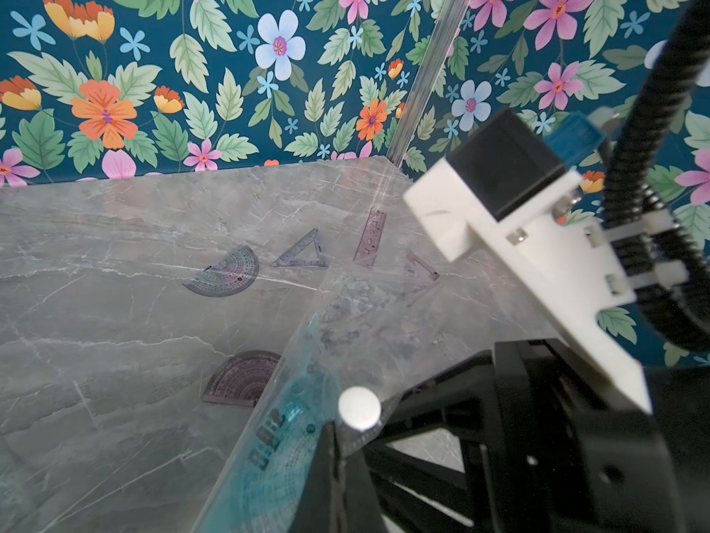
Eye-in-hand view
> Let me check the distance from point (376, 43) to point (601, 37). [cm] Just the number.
35.4
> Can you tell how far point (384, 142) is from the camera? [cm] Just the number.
74.8
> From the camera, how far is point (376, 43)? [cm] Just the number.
56.6
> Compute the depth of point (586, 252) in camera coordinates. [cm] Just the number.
9.9
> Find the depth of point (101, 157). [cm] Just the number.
41.8
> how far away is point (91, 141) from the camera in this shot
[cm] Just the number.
40.1
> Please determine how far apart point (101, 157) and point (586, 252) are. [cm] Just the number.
56.6
